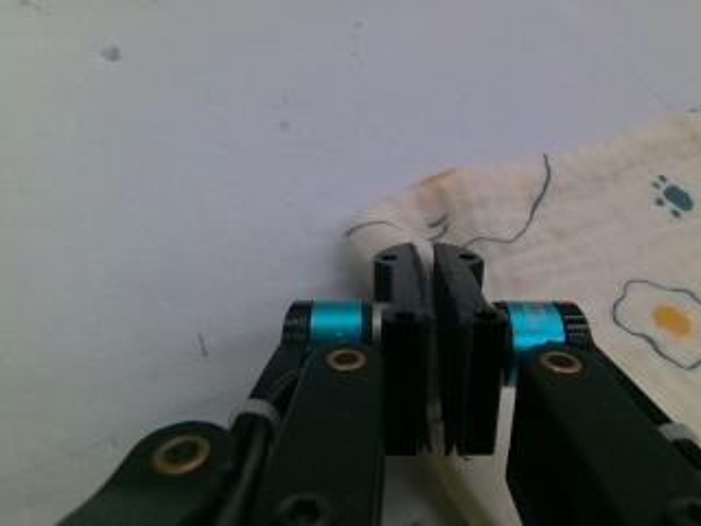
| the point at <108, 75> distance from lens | 15 centimetres |
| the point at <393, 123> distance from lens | 15 centimetres |
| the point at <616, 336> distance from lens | 12 centimetres |
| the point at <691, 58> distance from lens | 21 centimetres |
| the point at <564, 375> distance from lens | 6 centimetres |
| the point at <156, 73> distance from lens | 15 centimetres |
